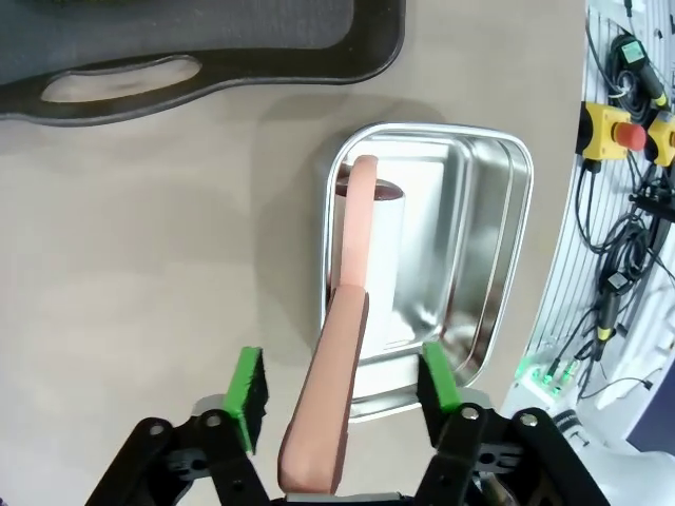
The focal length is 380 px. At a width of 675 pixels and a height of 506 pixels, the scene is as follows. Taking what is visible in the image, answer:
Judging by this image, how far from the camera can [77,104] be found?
5.24 inches

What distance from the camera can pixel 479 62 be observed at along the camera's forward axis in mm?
223

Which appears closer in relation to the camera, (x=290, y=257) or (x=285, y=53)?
(x=285, y=53)

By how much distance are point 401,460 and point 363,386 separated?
0.15 metres

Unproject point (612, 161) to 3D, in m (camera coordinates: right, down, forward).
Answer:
(0.467, -0.165, 0.517)

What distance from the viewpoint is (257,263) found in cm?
23.1

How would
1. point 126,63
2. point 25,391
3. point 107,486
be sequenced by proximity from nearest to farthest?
1. point 107,486
2. point 126,63
3. point 25,391

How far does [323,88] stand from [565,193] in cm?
23.6

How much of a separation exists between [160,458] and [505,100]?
0.930 feet

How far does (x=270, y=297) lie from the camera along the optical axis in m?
0.24

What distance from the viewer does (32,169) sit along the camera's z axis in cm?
16.1

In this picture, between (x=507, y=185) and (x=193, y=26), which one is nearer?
(x=193, y=26)

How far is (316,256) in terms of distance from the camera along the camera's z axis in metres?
0.24

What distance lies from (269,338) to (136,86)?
0.589 feet

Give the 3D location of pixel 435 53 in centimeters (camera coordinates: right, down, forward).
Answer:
(6.2, -12.9, 21.1)

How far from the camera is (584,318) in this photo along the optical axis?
2.020 feet

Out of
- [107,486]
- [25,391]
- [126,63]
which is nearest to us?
[107,486]

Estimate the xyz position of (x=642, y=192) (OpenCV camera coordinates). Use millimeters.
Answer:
(592, -128, 564)

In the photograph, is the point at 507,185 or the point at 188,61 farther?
the point at 507,185

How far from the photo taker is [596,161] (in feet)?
1.51

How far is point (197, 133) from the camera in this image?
189 mm

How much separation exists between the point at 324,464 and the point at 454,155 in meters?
0.21

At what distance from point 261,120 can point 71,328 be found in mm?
178
